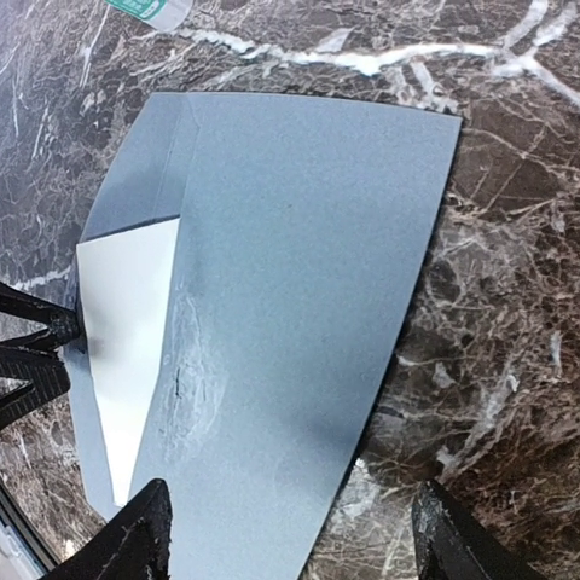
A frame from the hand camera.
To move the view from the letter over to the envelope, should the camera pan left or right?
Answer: Right.
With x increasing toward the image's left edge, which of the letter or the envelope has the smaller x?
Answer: The envelope.
